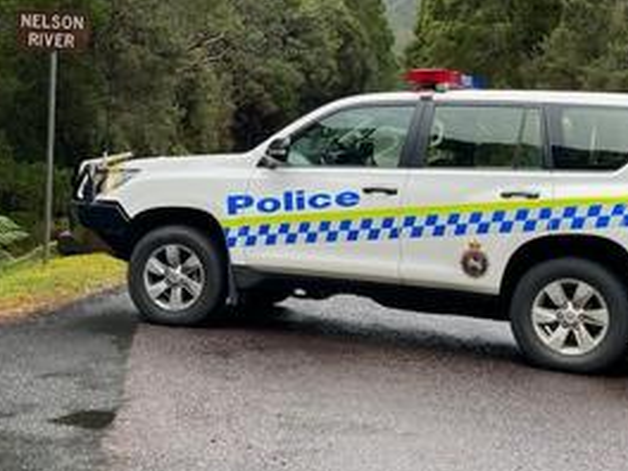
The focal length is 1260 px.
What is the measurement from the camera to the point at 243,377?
27.3ft

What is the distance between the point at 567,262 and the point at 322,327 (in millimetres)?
2475

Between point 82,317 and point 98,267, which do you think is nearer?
point 82,317

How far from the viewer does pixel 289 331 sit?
10.3 m

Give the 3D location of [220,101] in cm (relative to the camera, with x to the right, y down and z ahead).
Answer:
(-357, -510, 4780)

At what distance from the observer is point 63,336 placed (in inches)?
385

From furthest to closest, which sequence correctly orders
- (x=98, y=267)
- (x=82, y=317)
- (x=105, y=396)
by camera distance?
(x=98, y=267) → (x=82, y=317) → (x=105, y=396)

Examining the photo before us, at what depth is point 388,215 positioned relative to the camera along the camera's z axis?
943cm

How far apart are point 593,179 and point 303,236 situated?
2.15 metres

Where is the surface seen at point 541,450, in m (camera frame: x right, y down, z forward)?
(1.19, 1.14, 6.84)

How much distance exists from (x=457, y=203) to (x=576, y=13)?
38802 mm

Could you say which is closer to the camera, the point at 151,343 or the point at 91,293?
the point at 151,343

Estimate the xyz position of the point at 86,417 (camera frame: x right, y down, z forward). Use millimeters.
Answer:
(-1280, 1031, 6998)

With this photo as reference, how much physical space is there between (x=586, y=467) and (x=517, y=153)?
320 cm

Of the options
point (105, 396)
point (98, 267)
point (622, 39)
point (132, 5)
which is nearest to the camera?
point (105, 396)

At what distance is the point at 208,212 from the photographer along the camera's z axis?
32.8ft

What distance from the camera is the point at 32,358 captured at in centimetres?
881

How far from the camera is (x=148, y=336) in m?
9.71

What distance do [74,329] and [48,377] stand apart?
2006 mm

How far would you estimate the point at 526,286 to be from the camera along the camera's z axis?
9097 millimetres

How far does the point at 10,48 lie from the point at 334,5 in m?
45.3

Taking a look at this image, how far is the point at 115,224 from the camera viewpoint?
10.3 m

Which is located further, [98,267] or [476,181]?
[98,267]
